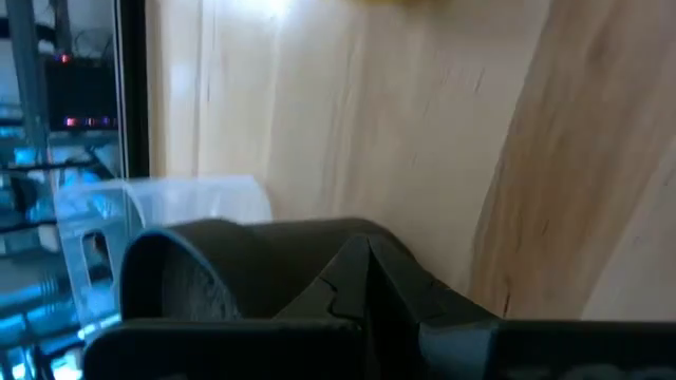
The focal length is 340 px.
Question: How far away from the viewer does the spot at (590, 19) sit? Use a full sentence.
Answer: From where the picture was taken, the spot at (590, 19) is about 104 millimeters away.

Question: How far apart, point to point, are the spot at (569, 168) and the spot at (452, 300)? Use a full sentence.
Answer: distance from the spot at (569, 168) to the spot at (452, 300) is roughly 81 millimeters

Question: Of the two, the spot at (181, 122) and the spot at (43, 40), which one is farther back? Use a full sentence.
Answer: As for the spot at (181, 122) and the spot at (43, 40), the farther away is the spot at (43, 40).

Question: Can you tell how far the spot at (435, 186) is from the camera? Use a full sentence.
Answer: The spot at (435, 186) appears at a camera distance of 149 millimeters.

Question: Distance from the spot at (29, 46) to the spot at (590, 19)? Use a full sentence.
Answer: The Euclidean distance from the spot at (590, 19) to the spot at (29, 46) measures 2871 millimeters.

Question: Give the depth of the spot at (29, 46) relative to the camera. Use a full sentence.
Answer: Looking through the camera, the spot at (29, 46) is about 2041 millimeters away.

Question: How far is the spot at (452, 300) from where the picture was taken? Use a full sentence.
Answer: Relative to the camera, the spot at (452, 300) sits at a depth of 65 millimeters.

